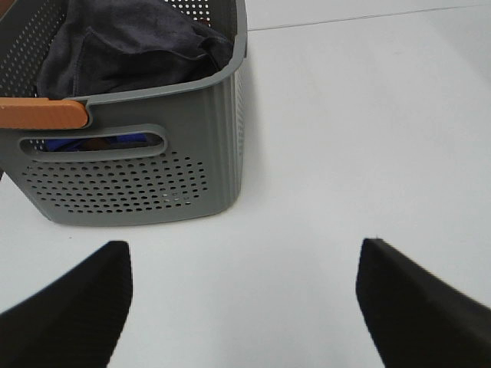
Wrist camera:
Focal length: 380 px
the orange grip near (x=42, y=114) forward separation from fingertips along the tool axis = 17.5 cm
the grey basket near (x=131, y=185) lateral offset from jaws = Left by 10.4 cm
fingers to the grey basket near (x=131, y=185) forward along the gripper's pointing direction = 23.3 cm
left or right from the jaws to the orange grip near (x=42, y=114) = Left
